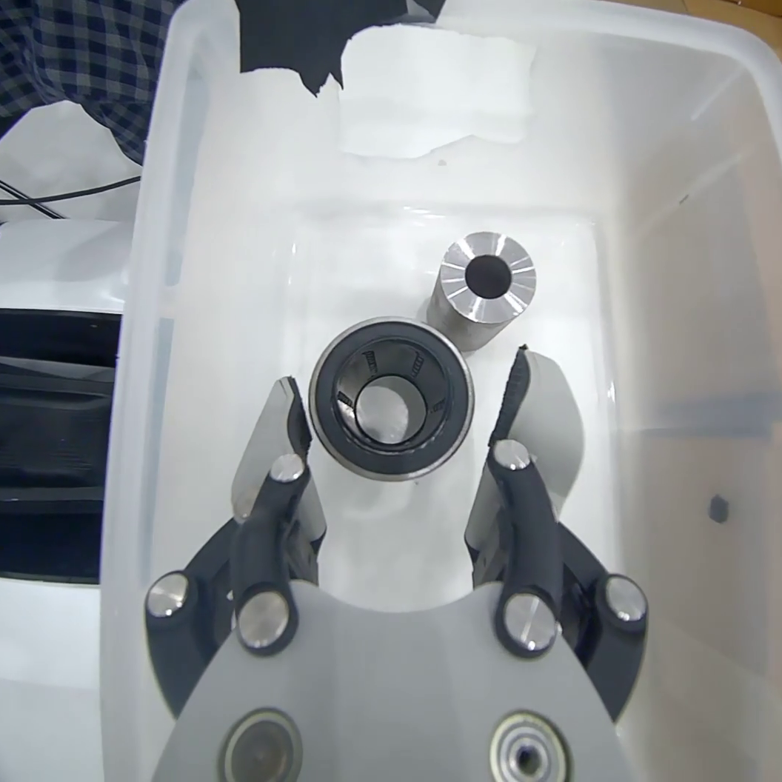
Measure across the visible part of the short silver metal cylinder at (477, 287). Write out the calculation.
Physical size ~ 3.6 cm
Endpoints: (442, 259), (515, 317)
Apparent size = sqrt((515 - 442)**2 + (317 - 259)**2) = 93 px
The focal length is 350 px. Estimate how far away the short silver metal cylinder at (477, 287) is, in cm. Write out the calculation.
Distance from the camera = focal length * physical size / apparent size = 350 * 3.6 / 93 = 13.5 cm
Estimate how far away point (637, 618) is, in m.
0.063
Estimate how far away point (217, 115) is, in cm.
11.5
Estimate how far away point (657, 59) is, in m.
0.109
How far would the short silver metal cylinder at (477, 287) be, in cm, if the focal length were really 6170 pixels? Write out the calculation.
Distance from the camera = focal length * physical size / apparent size = 6170 * 3.6 / 93 = 238.8 cm
